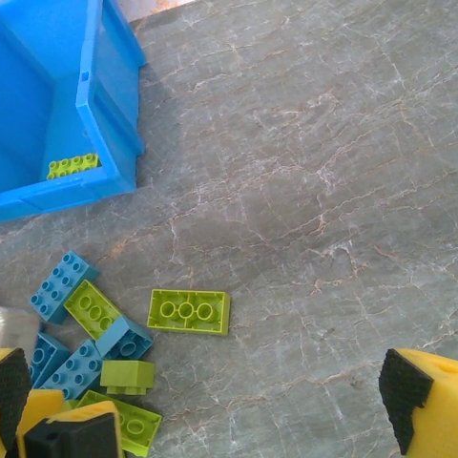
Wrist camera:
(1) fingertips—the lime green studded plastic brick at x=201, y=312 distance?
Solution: The lime green studded plastic brick at x=201, y=312 is 0.211 m away.
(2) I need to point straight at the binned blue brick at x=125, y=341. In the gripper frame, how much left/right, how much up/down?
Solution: To line the gripper up with the binned blue brick at x=125, y=341 in its own frame, it should move 0.063 m left and 0.143 m down.
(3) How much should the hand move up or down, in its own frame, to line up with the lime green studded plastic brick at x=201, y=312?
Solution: The gripper's vertical error to the lime green studded plastic brick at x=201, y=312, expressed in its own frame, is 0.123 m down.
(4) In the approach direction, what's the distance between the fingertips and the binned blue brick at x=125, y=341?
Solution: 0.162 m forward.
